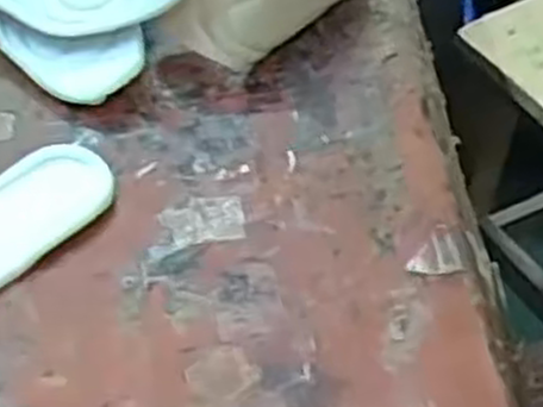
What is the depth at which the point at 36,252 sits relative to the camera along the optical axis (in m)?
0.43

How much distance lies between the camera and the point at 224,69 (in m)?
0.50

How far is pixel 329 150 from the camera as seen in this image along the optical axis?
1.536 feet

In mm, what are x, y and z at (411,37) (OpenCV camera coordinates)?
(76, -91, 524)

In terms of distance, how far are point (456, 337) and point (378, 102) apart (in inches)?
5.57

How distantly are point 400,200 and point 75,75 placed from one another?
0.606 ft

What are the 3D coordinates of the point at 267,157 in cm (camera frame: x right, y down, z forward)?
(-0.2, -2.3, 46.8)

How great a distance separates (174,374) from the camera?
39.1 centimetres

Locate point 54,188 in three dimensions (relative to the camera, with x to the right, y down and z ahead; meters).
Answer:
(-0.103, -0.007, 0.444)

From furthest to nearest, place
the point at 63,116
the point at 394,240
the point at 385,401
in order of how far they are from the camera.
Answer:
1. the point at 63,116
2. the point at 394,240
3. the point at 385,401

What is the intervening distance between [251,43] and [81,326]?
0.18m

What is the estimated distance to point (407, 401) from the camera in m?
0.38

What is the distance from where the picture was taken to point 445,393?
0.38 meters

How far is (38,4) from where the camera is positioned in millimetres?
509

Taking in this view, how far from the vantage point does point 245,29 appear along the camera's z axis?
0.49m

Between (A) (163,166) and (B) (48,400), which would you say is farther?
(A) (163,166)

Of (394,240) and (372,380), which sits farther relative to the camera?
(394,240)

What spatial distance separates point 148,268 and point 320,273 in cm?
7.7

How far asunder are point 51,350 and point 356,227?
0.15 meters

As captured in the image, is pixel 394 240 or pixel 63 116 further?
pixel 63 116

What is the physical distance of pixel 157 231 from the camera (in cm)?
44.1

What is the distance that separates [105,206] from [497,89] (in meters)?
0.49

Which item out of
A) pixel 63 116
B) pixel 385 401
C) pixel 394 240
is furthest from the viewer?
pixel 63 116
